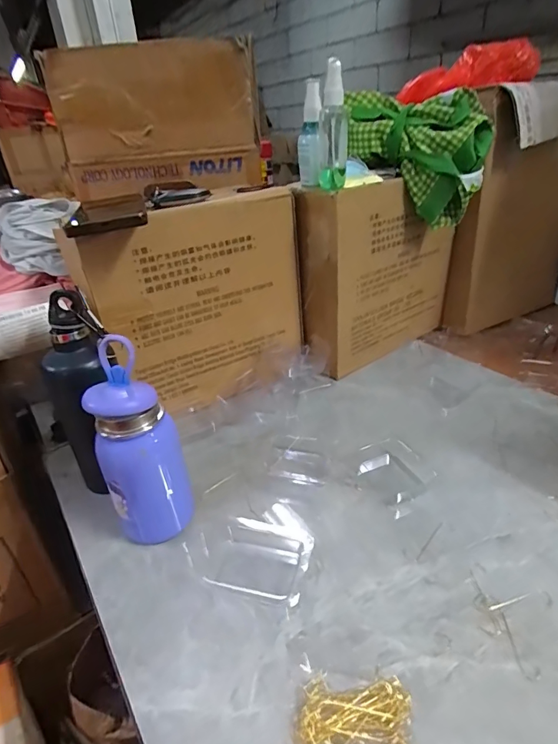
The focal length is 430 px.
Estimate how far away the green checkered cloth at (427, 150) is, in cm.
60.6
